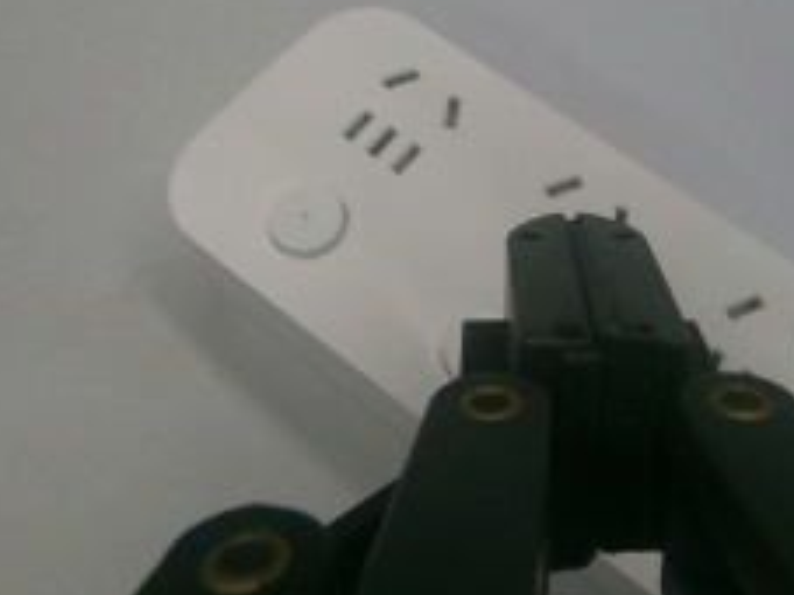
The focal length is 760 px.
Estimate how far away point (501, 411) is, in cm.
7.2
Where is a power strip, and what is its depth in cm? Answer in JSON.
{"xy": [358, 183], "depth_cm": 15.2}
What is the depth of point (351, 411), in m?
0.16
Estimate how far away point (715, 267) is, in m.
0.15
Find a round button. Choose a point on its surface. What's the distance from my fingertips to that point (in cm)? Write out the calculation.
Where the fingertips would meet: pixel (548, 275), depth ≈ 11.2 cm
Round button: pixel (306, 215), depth ≈ 14.7 cm
Forward = object depth − fingertip depth = 14.7 − 11.2 = 3.5 cm
Right of the fingertips ≈ -4.4 cm
Down from the fingertips ≈ -0.9 cm
Distance = √(forward² + right² + down²) = √(3.5² + (-4.4)² + (-0.9)²) = 5.7 cm
